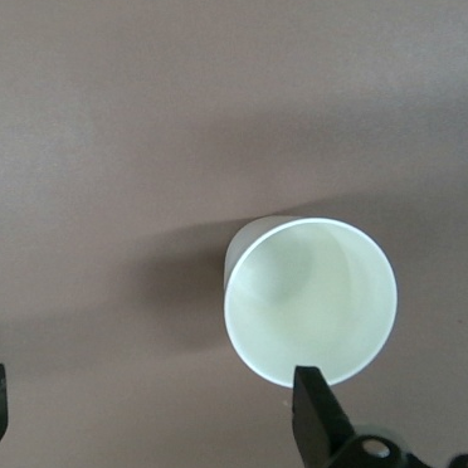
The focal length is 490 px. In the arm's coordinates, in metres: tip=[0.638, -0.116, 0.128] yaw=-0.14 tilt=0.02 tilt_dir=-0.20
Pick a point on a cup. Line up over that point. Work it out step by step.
Cup: at (308, 281)
Where the gripper would land: (158, 291)
Gap right in the picture ≈ 0.090 m
Gap up in the picture ≈ 0.006 m
Picture right, in the arm's axes = (cos(yaw), sin(yaw)) = (cos(-0.14), sin(-0.14)) = (0.990, -0.140)
Picture up, in the arm's axes = (-sin(yaw), cos(yaw)) = (0.140, 0.990)
Move = gap right · picture right + gap up · picture up = 0.090 · (0.990, -0.140) + 0.006 · (0.140, 0.990) = (0.090, -0.007) m
Goal = tip + move = (0.638, -0.116) + (0.090, -0.007) = (0.728, -0.123) m
Length of the move = √(0.090² + (-0.007)²) = 0.090 m
Lined up before the move (within 0.02 m)? 0.090 ≥ 0.02, so no
